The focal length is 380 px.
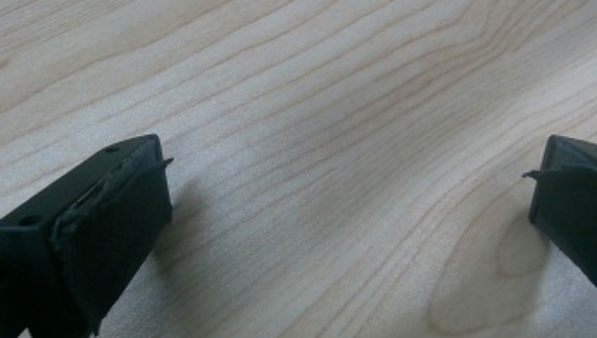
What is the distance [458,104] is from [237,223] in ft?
0.247

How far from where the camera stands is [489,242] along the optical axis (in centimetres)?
9.9

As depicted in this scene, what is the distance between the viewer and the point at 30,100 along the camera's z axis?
0.391 ft

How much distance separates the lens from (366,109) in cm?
11.4

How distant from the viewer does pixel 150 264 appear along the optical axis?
10.1 cm

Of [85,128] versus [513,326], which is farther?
[85,128]

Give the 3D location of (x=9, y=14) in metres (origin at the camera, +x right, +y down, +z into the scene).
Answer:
(-0.098, -0.053, 0.131)

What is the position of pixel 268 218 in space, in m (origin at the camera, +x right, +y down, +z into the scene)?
(-0.008, 0.013, 0.104)

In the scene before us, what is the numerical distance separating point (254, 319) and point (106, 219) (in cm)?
4.6

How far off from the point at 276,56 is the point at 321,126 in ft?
0.096

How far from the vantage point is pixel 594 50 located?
0.118m

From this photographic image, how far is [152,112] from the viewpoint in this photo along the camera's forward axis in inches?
4.57

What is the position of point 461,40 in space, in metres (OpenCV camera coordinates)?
(0.055, -0.043, 0.121)

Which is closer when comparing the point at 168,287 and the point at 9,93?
the point at 168,287

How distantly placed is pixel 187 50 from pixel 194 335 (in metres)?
0.085

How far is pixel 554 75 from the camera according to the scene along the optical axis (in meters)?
0.115

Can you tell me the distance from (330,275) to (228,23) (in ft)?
0.290

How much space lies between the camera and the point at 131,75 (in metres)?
0.121

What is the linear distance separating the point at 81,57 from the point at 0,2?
0.131ft

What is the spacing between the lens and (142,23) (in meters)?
0.128

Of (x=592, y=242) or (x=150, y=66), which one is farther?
(x=150, y=66)

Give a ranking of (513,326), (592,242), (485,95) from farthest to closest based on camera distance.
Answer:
1. (485,95)
2. (513,326)
3. (592,242)

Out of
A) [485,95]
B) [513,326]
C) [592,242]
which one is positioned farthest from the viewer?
[485,95]
